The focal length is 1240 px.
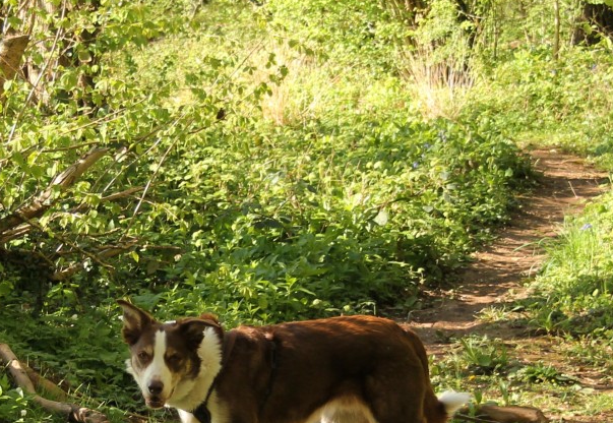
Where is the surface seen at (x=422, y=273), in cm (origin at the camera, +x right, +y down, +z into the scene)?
(111, 60, 1214)

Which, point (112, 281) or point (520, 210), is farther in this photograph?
point (520, 210)

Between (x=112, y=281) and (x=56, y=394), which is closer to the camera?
(x=56, y=394)

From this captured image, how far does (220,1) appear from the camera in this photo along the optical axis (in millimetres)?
26411

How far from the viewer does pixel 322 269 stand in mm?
10830

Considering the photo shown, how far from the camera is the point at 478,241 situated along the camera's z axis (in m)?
13.7

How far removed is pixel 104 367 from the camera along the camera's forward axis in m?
8.65

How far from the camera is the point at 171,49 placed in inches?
806

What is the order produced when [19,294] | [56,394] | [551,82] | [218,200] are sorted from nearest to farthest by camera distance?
[56,394] < [19,294] < [218,200] < [551,82]

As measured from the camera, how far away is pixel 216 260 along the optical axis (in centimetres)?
1091

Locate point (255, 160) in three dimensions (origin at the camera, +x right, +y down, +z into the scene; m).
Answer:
(-0.55, -0.55, 13.42)

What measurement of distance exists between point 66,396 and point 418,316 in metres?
4.15

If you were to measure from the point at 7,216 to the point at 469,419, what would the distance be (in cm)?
372

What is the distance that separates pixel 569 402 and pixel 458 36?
560 inches

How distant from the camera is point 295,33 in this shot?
20.7 metres

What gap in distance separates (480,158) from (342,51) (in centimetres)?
817

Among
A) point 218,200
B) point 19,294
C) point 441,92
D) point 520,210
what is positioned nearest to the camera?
point 19,294

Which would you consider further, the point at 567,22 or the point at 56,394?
the point at 567,22

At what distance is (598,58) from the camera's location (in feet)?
66.0

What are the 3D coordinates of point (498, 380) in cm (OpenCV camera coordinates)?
(138, 122, 905)

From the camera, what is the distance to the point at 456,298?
11.8 meters

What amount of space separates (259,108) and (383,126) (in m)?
5.65

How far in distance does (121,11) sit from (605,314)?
16.3ft
